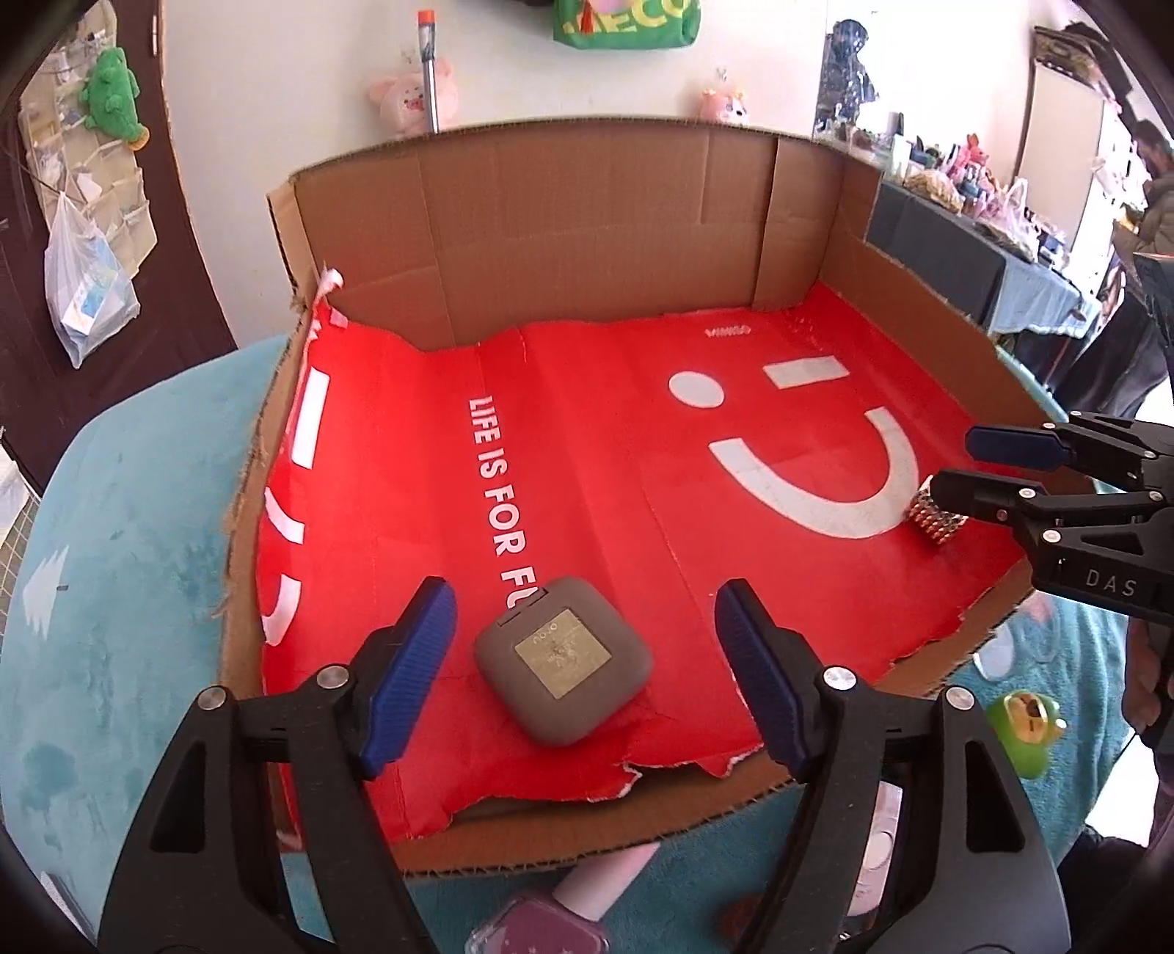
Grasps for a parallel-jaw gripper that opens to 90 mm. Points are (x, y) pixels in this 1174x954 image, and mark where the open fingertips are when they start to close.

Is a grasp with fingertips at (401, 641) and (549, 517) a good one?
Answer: No

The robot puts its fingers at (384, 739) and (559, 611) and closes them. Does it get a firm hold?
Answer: No

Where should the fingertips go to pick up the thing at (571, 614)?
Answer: [[476, 724], [640, 608]]

